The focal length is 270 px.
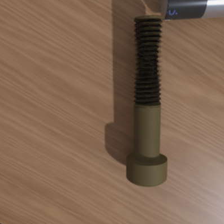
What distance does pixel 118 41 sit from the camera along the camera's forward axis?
0.200 metres

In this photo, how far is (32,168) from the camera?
0.710ft

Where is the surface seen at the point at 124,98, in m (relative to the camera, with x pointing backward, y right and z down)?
(-0.208, 0.009, -0.011)

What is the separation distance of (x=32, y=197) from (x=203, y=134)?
0.497 feet

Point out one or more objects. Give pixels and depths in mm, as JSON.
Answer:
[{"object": "bolt", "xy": [147, 107], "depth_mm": 185}]

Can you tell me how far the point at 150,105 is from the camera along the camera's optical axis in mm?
184

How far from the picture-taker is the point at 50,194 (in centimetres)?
22.1

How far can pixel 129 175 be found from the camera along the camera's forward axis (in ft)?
0.643

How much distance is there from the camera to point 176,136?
0.215 metres

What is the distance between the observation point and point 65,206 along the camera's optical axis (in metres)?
0.224

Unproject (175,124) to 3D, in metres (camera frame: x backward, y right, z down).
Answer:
(-0.213, 0.050, 0.010)

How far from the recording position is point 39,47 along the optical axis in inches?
7.84
